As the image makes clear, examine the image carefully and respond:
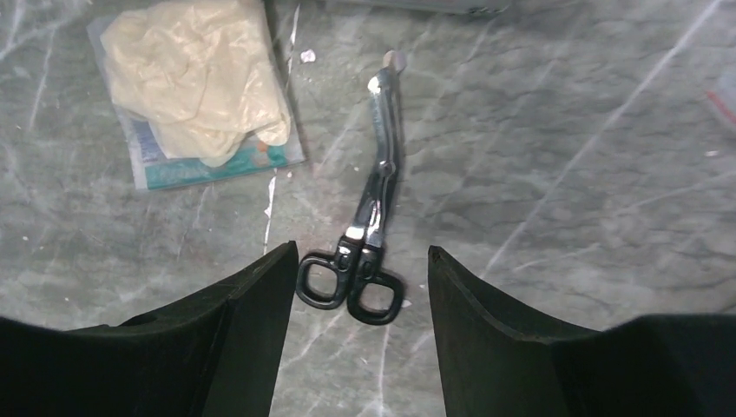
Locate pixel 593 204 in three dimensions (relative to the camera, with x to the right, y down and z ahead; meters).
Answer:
(0.112, -0.001, 0.192)

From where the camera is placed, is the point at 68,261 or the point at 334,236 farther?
the point at 68,261

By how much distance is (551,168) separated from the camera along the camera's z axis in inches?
7.45

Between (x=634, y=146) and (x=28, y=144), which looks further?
(x=28, y=144)

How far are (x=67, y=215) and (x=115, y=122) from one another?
69 millimetres

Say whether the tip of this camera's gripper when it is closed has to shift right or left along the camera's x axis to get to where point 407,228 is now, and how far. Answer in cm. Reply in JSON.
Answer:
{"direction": "right", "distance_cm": 2.3}

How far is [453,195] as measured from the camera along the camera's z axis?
197 millimetres

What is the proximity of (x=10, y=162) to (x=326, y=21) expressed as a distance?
0.659 ft

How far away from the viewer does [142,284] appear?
0.23 m

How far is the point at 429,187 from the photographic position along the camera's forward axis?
197 millimetres

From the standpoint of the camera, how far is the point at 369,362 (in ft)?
0.76

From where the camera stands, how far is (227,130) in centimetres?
18.9

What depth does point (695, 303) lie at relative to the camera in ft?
0.66

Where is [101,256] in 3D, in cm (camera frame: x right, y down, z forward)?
(-16.7, 3.0, 22.8)

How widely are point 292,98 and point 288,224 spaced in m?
0.07

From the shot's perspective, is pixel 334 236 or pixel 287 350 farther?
pixel 287 350

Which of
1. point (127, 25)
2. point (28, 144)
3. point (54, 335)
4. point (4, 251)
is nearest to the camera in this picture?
point (54, 335)

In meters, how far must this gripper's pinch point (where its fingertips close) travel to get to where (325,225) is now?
0.06

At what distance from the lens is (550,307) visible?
0.688 ft

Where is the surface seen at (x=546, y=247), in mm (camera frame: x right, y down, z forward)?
(92, 22, 201)

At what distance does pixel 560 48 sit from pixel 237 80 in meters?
0.15

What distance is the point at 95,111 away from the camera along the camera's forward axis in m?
0.20

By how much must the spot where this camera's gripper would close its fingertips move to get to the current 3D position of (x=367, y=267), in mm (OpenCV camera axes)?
(2, 15, 60)

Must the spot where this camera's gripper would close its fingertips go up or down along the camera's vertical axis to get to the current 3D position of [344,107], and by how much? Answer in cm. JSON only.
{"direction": "up", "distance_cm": 6.9}

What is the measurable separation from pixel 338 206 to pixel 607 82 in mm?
145

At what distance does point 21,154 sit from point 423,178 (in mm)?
229

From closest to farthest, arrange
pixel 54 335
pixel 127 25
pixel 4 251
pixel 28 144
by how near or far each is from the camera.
pixel 54 335, pixel 127 25, pixel 28 144, pixel 4 251
